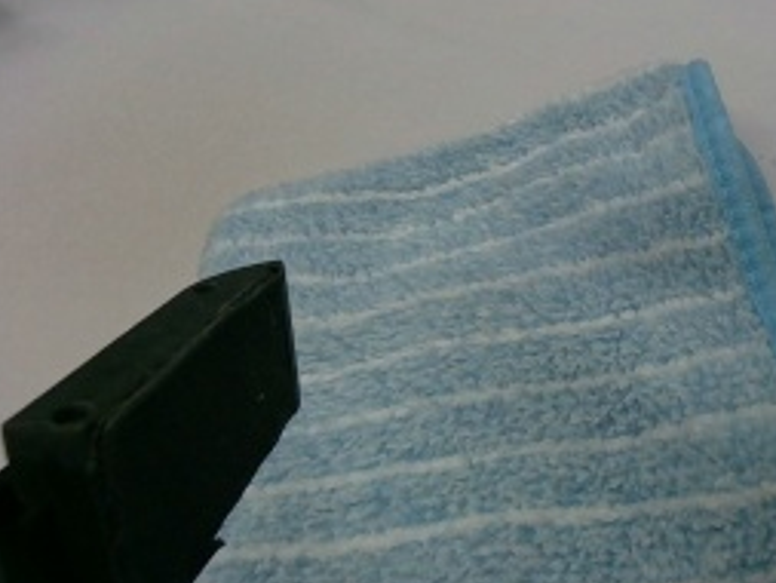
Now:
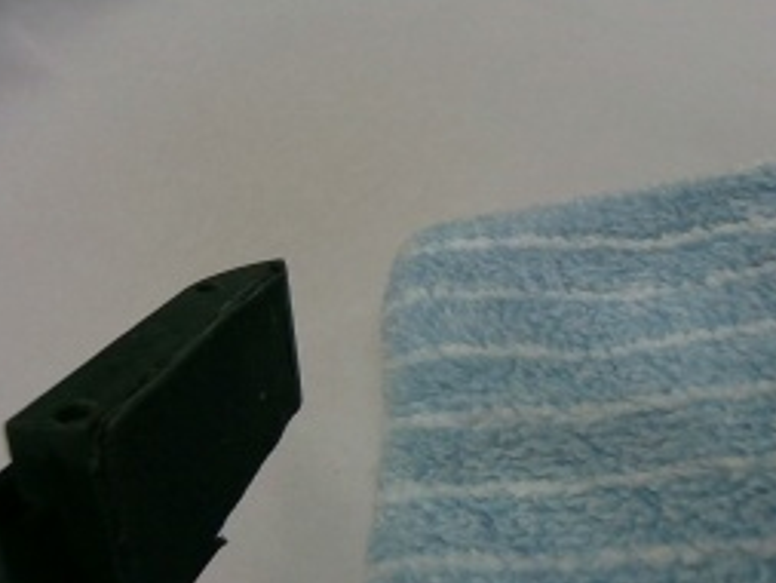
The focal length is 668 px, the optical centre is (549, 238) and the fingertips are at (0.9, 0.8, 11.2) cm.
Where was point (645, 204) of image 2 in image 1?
[413, 164]
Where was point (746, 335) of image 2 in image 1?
[472, 253]
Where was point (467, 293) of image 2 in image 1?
[265, 241]
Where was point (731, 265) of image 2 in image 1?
[471, 203]
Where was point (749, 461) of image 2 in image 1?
[456, 341]
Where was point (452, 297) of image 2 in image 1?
[252, 245]
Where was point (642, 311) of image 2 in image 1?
[401, 245]
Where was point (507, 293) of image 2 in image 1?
[295, 238]
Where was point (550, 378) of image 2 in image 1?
[319, 298]
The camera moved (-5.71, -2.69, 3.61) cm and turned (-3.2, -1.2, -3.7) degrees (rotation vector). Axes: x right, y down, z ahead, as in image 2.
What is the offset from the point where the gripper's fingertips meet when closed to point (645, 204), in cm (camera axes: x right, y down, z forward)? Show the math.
Same point in image 1: (413, 164)
Lens distortion: small
Corrected for the turn = (413, 164) rotated by (3.2, 1.2, 3.7) degrees = (433, 118)
Parallax in x = 433 - 645 = -212 px
Pixels from centre = 433 - 549 = -116 px
Depth = (focal length * move right - pixels from centre * move ahead) / parallax = (668 * (-5.71) - (-116) * 3.61) / (-212) = (-3814.28 - (-418.76)) / (-212) = -3395.52 / (-212) = 16.0 cm
Right of the camera = (x - centre x) * depth / focal length = (645 - 549) * 16.0 / 668 = 2.3 cm
Down from the camera = (y - centre y) * depth / focal length = (204 - 238) * 16.0 / 668 = -0.8 cm
Offset = (right, down, depth) - fingertips = (2.3, -0.8, 16.0) - (0.9, 0.8, 11.2) = (1.4, -1.6, 4.8) cm
Between the fingers? no
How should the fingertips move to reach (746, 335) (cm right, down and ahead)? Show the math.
Same point in image 1: (472, 253)
Lens distortion: small
Corrected for the turn = (472, 253) rotated by (3.2, 1.2, 3.7) degrees = (487, 211)
Parallax in x = 487 - 746 = -259 px
Pixels from centre = 487 - 549 = -62 px
Depth = (focal length * move right - pixels from centre * move ahead) / parallax = (668 * (-5.71) - (-62) * 3.61) / (-259) = (-3814.28 - (-223.82)) / (-259) = -3590.46 / (-259) = 13.9 cm
Right of the camera = (x - centre x) * depth / focal length = (746 - 549) * 13.9 / 668 = 4.1 cm
Down from the camera = (y - centre y) * depth / focal length = (335 - 238) * 13.9 / 668 = 2.0 cm
Offset = (right, down, depth) - fingertips = (4.1, 2.0, 13.9) - (0.9, 0.8, 11.2) = (3.2, 1.2, 2.7) cm
Between the fingers? no
